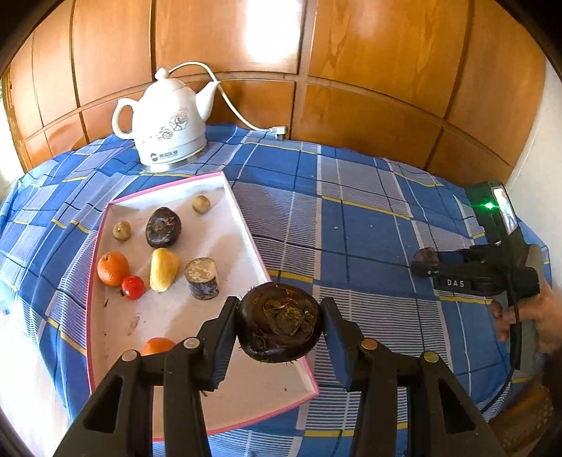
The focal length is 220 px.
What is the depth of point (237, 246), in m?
0.243
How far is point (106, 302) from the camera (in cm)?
17.6
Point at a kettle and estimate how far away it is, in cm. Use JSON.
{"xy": [170, 115], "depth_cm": 28.6}
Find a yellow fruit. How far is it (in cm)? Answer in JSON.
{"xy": [164, 262], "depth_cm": 19.0}
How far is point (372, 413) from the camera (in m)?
0.044
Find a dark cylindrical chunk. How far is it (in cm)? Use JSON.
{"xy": [200, 272], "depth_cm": 19.0}
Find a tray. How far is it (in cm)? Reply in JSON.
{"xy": [254, 392], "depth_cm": 14.7}
